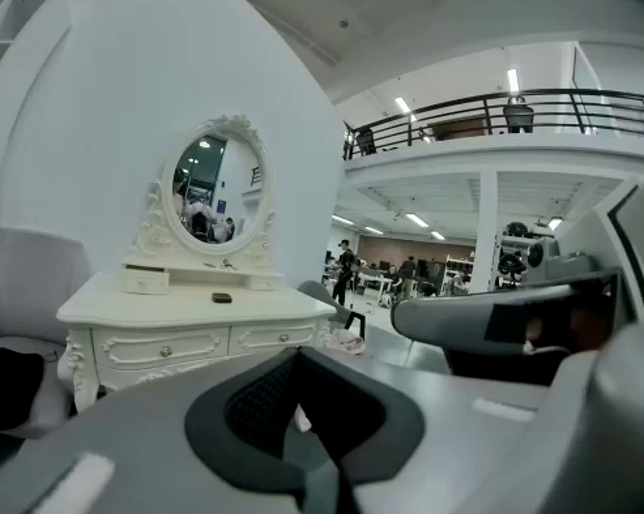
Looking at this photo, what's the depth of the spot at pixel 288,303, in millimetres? 843 millimetres.
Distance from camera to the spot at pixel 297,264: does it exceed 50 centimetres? Yes.
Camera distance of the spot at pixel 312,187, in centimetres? 124.6 centimetres.
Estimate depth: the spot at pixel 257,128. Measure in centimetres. 89.1 centimetres.
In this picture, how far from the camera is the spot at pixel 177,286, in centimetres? 66.9 centimetres.
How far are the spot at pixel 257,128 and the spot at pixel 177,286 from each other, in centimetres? 87.4 centimetres.
